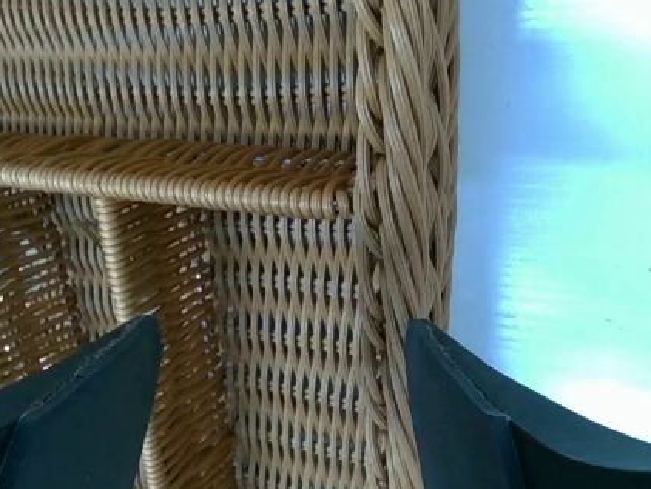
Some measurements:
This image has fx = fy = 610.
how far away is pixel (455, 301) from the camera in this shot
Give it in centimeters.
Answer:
21.5 centimeters
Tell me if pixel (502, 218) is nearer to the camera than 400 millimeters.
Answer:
Yes
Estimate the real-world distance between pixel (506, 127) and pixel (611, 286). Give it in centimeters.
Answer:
5.9 centimeters
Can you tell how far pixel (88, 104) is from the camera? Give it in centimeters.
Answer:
24.2 centimeters
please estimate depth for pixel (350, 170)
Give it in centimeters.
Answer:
18.0 centimeters
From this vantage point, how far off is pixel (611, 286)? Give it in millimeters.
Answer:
190 millimeters
